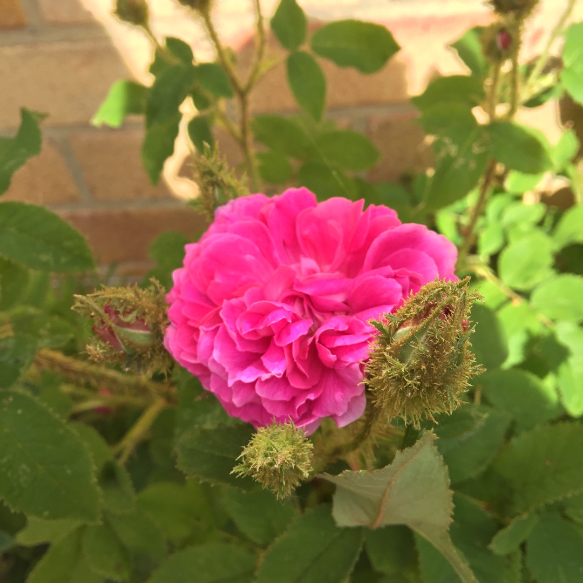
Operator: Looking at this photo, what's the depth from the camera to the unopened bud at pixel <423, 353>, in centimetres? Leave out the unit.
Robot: 13.4
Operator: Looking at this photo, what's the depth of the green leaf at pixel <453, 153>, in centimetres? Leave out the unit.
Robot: 25.5
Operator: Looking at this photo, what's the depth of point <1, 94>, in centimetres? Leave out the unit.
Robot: 36.4
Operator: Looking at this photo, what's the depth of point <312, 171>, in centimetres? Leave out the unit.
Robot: 28.3
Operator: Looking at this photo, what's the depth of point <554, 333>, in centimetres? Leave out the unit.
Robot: 27.0
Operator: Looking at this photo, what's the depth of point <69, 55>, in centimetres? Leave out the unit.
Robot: 34.4
